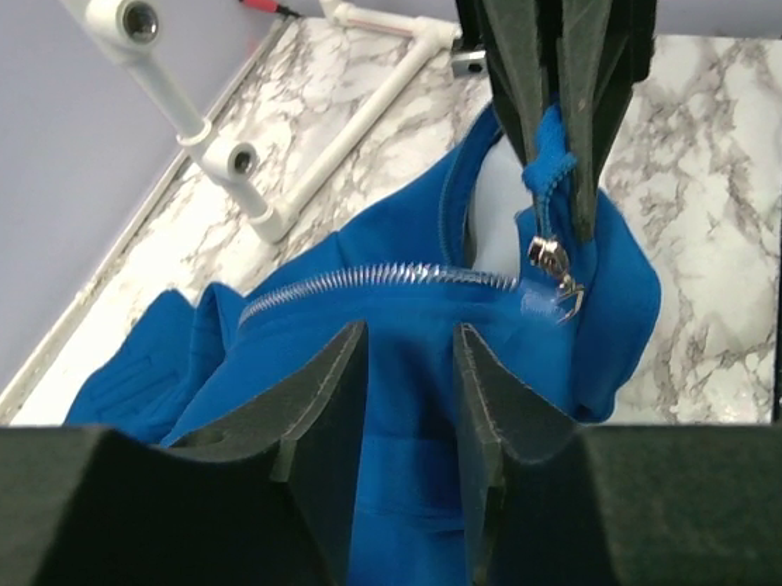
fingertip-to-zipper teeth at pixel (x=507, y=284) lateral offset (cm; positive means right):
2.8
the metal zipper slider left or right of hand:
right
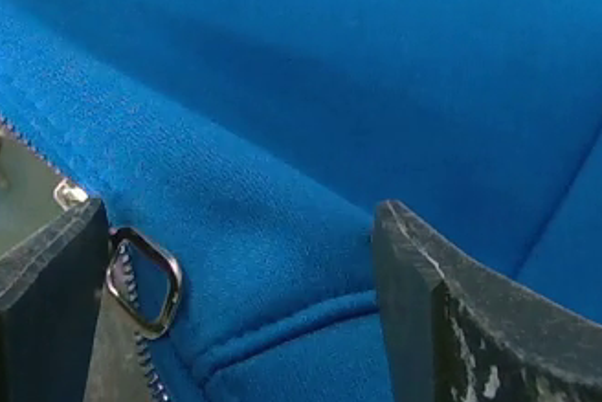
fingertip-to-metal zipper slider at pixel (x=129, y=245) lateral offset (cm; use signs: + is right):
-2.0
